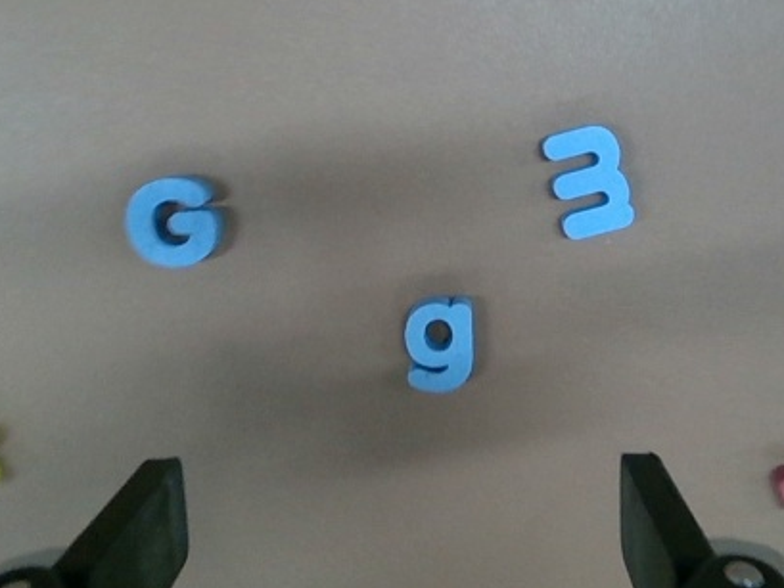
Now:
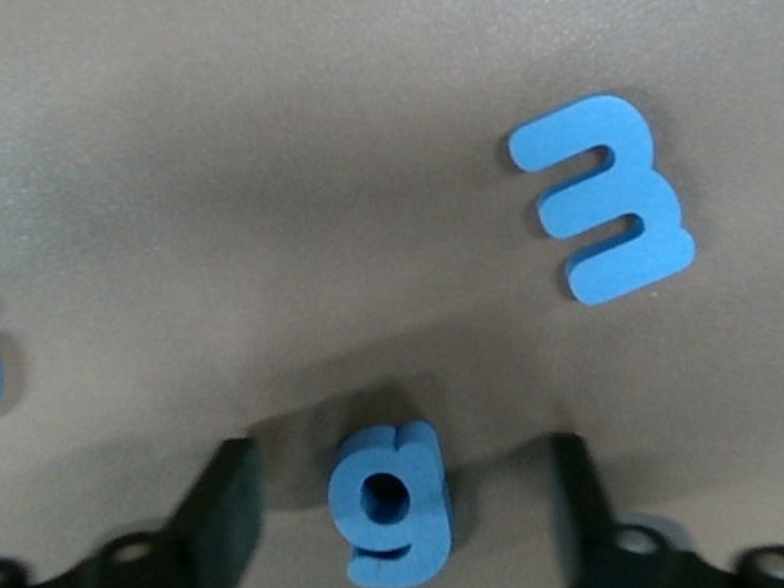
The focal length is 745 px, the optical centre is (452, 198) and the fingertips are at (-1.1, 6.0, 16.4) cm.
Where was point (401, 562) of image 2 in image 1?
[441, 375]
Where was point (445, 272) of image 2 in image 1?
[495, 211]
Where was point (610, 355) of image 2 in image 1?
[579, 271]
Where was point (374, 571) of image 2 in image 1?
[424, 379]
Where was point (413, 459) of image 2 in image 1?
[459, 314]
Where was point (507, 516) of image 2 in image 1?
[504, 358]
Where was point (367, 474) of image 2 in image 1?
[430, 319]
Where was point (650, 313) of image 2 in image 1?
[605, 250]
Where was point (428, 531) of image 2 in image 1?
[460, 358]
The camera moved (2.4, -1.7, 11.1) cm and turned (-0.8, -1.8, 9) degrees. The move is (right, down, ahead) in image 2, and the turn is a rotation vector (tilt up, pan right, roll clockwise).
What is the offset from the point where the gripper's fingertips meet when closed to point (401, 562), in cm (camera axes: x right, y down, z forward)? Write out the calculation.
Match in image 1: (441, 375)
Lens distortion: small
Without the rotation = (441, 375) rotated by (0.8, 1.8, -9) degrees = (491, 362)
Disparity in y = 362 - 562 = -200 px
Pixels from centre = 362 - 198 = 164 px
Depth = (focal length × move down - pixels from centre × move ahead) / disparity = (745 × (-1.7) - 164 × 11.1) / (-200) = (-1266.5 - 1820.4) / (-200) = -3086.9 / (-200) = 15.4 cm
Right of the camera = (x - centre x) × depth / focal length = (401 - 452) × 15.4 / 745 = -1.1 cm
Down from the camera = (y - centre y) × depth / focal length = (562 - 198) × 15.4 / 745 = 7.5 cm
Offset = (right, down, depth) - fingertips = (-1.1, 7.5, 15.4) - (-1.1, 6.0, 16.4) = (0.0, 1.5, -1.0) cm
Would the fingertips close on that exact spot? maybe
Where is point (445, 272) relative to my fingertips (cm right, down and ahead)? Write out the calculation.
Match in image 1: (495, 211)
Lens distortion: small
Without the rotation = (495, 211) rotated by (0.8, 1.8, -9) degrees = (519, 192)
Disparity in y = 192 - 272 = -80 px
Pixels from centre = 192 - 198 = -6 px
Depth = (focal length × move down - pixels from centre × move ahead) / disparity = (745 × (-1.7) - (-6) × 11.1) / (-80) = (-1266.5 - (-66.6)) / (-80) = -1199.9 / (-80) = 15.0 cm
Right of the camera = (x - centre x) × depth / focal length = (445 - 452) × 15.0 / 745 = -0.1 cm
Down from the camera = (y - centre y) × depth / focal length = (272 - 198) × 15.0 / 745 = 1.5 cm
Offset = (right, down, depth) - fingertips = (-0.1, 1.5, 15.0) - (-1.1, 6.0, 16.4) = (1.0, -4.5, -1.4) cm
Would the fingertips close on that exact spot? no
